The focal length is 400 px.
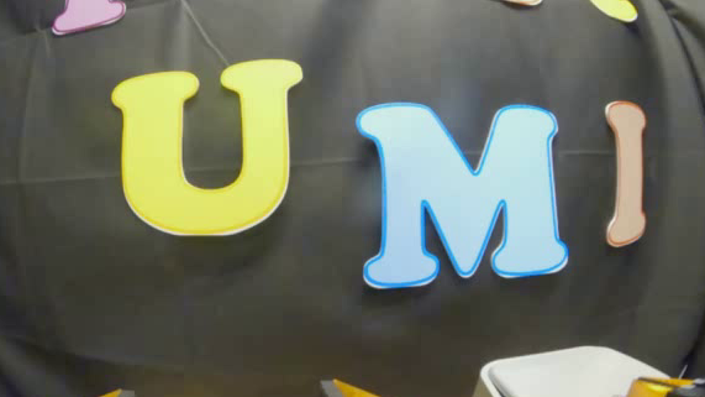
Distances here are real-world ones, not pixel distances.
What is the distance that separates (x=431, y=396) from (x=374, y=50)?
30.21 inches

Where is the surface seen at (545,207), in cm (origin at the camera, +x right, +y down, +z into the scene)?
(38.3, 1.3, 70.9)

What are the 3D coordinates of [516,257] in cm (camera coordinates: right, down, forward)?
(32.3, 11.8, 70.8)

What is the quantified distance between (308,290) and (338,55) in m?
0.49

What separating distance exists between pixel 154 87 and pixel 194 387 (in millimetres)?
685

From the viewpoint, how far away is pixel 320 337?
2.265ft

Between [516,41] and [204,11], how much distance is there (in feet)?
2.10

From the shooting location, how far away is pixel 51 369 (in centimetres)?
61.5

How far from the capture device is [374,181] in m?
0.70

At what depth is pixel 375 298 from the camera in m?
0.70

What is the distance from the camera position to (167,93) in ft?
2.15

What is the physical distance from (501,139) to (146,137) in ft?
2.19

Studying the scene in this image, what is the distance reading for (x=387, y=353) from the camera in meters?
0.70

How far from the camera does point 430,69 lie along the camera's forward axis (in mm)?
713

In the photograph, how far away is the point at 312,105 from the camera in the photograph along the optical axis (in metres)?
0.69

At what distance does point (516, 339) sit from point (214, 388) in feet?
2.06

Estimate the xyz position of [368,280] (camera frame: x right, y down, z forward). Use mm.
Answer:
(33, 161, 691)

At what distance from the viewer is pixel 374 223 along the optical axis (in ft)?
2.30
